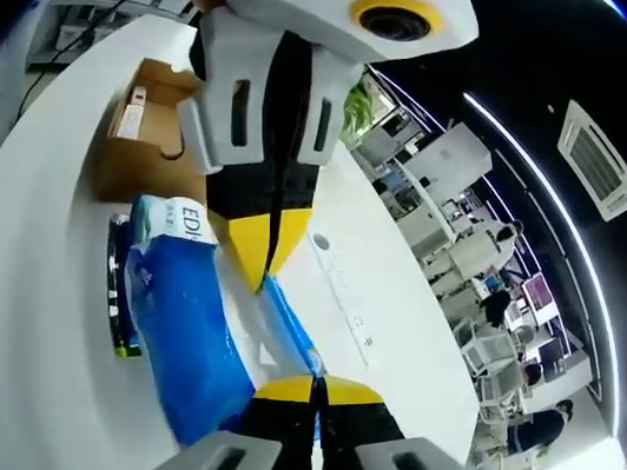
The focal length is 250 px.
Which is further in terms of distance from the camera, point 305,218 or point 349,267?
point 349,267

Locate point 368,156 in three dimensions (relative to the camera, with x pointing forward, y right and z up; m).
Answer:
(3.633, 0.830, 1.226)

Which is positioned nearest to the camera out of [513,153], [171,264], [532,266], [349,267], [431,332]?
[171,264]

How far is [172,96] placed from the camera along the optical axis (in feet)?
1.26

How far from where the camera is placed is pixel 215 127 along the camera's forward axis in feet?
0.25

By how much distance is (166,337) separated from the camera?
0.09 metres

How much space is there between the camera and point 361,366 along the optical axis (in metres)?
0.35

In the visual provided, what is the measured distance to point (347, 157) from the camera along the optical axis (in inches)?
43.31

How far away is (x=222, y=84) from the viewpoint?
0.07m

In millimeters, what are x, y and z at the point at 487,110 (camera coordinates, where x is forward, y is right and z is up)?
(3029, 2856, 2192)

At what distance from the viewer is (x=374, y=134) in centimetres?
351.7

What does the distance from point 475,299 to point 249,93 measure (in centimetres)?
302.5

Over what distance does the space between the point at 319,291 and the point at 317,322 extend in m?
0.06

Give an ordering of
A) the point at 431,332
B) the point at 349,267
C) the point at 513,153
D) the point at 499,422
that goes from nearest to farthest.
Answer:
the point at 349,267
the point at 431,332
the point at 499,422
the point at 513,153

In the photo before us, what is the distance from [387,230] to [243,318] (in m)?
0.80

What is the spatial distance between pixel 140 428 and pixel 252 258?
0.605ft

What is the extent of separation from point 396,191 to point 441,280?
2.12m

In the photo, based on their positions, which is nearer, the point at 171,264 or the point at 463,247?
the point at 171,264

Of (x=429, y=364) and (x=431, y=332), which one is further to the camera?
(x=431, y=332)

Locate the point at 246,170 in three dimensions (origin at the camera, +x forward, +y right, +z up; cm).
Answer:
(9.1, -2.5, 2.5)

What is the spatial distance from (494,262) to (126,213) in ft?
9.15

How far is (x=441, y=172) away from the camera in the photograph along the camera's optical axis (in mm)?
4763

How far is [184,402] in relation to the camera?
3.12 inches
